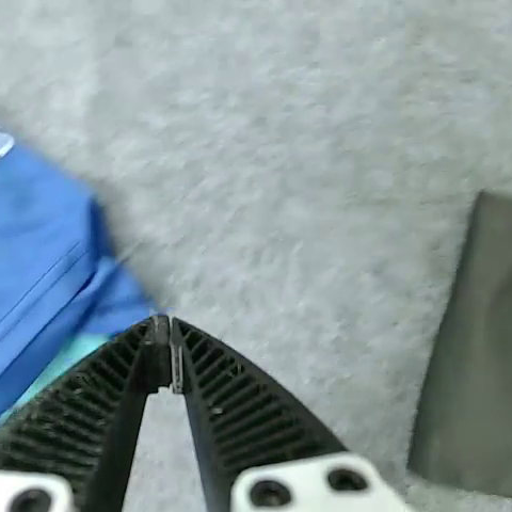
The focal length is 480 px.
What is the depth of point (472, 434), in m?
0.281
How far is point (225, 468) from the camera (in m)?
0.080
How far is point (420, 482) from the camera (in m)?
0.284
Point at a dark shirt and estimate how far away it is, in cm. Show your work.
Location: (494, 341)
Edge pixels: (474, 203), (474, 491)
Span in pixels = 491 - 203 = 288 px
True span ≈ 16.9 cm
Distance from the camera = focal length * true span / span in pixels = 480 * 16.9 / 288 = 28.2 cm
